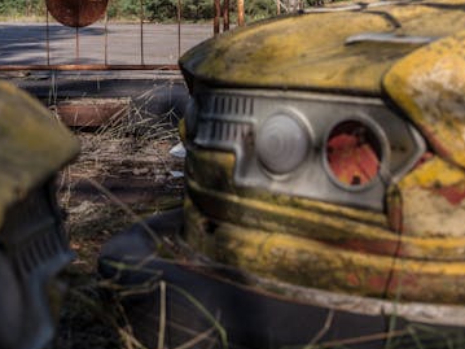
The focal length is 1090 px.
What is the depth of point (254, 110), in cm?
250.2
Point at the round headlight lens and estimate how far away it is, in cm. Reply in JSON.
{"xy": [281, 143], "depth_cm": 244.8}
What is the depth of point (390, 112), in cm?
237.8
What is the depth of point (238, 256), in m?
2.492
